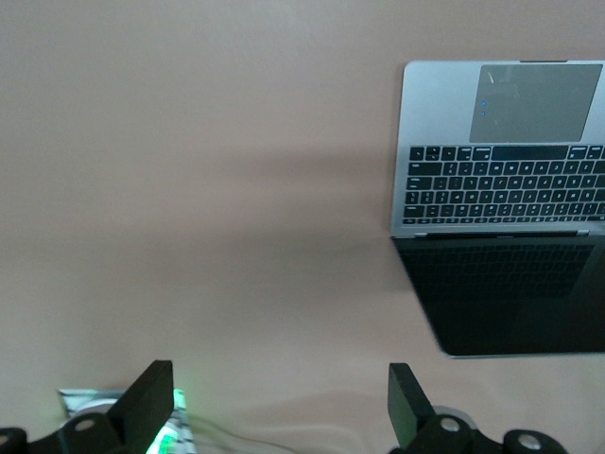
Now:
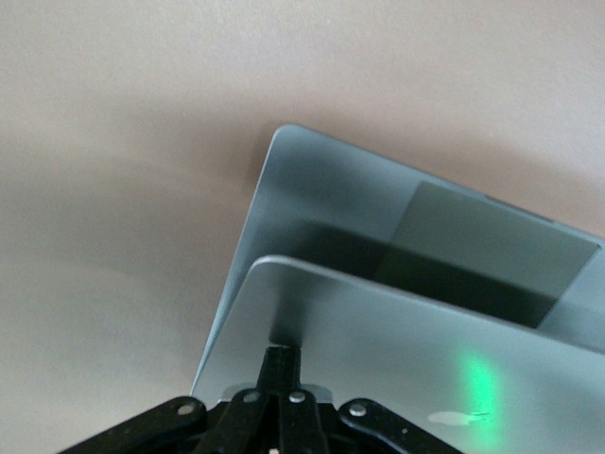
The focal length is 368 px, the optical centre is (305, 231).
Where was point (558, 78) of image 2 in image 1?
out of view
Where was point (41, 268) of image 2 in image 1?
[308, 176]
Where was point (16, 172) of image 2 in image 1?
[294, 129]
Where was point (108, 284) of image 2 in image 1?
[339, 176]
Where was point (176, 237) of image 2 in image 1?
[367, 139]
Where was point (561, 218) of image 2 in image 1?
[571, 58]
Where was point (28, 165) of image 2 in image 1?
[299, 124]
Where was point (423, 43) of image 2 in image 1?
[462, 0]
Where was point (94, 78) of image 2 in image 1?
[322, 73]
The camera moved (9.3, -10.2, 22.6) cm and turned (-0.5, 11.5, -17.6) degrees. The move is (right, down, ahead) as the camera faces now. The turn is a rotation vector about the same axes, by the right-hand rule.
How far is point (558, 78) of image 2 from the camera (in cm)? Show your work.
Same point in image 1: out of view, so can't triangulate
Depth by eye ~ 19.0 cm
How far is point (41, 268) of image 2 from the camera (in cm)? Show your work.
Same point in image 1: (308, 176)
Lens distortion: small
With the camera's turn undone = (308, 176) rotated by (0.5, -11.5, 17.6) degrees = (252, 164)
Parallax in x = 252 - 41 = 211 px
Pixels from centre = 252 - 305 = -53 px
Depth = (focal length * move right - pixels from centre * move ahead) / parallax = (368 * 9.3 - (-53) * 22.6) / 211 = (3422.4 - (-1197.8)) / 211 = 4620.2 / 211 = 21.9 cm
